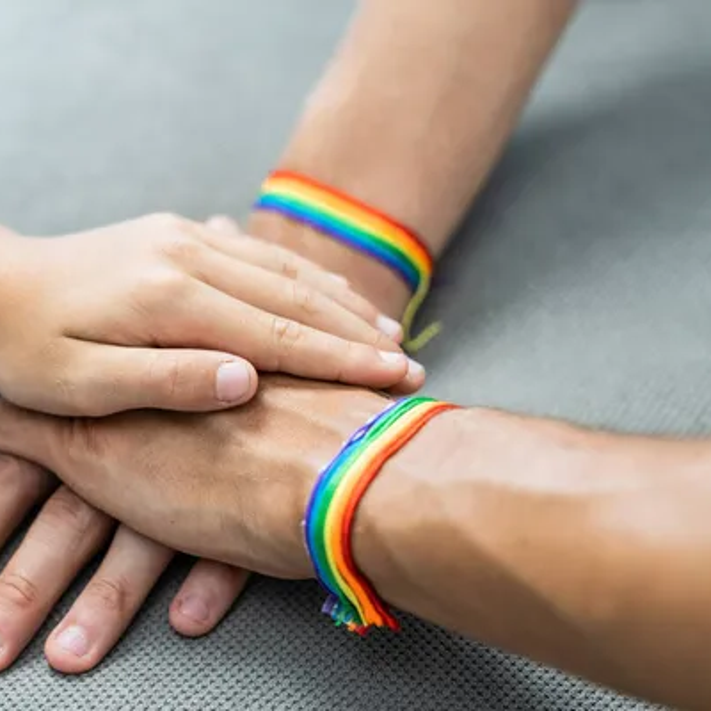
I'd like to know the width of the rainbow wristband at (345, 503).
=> about 1.5 centimeters
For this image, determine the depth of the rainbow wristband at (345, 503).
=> about 55.1 centimeters
